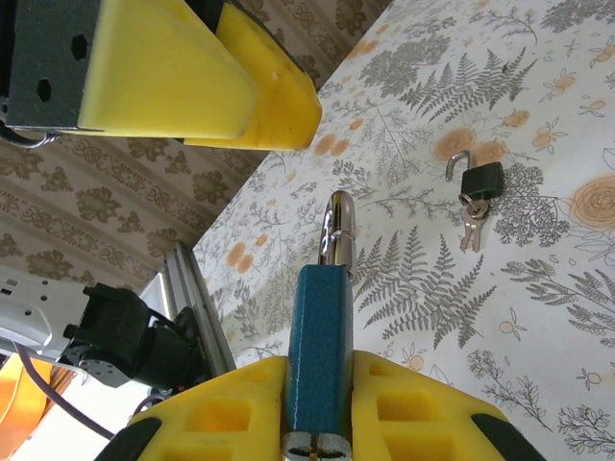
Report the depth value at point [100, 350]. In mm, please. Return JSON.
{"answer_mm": 369}

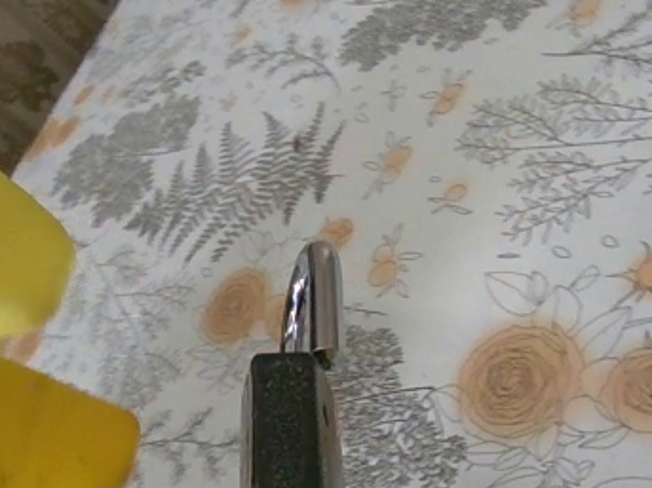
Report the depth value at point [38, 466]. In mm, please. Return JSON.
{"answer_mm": 123}

